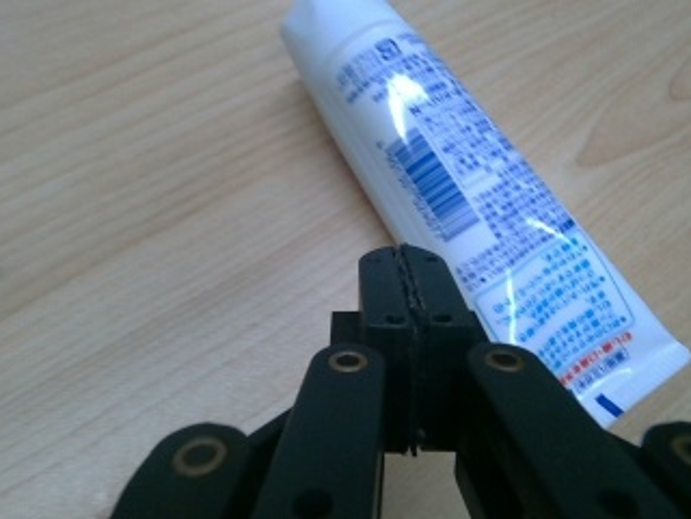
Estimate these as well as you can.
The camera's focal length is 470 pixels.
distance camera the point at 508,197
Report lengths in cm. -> 12.8
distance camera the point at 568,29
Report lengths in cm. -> 19.9
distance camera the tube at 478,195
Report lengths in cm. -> 12.9
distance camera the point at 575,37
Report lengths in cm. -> 19.7
